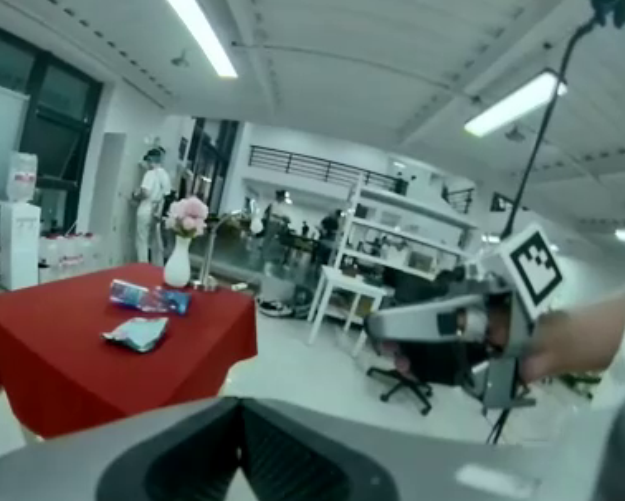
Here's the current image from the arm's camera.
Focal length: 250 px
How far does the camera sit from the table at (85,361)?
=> 0.31 m.
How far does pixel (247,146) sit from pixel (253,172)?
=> 0.63 m.
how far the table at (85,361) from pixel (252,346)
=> 0.74 m.
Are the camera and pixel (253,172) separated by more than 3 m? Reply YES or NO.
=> YES.
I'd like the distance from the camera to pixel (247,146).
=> 5.15 m.
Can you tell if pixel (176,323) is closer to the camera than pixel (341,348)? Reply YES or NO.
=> YES.
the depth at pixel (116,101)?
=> 2.45 m.
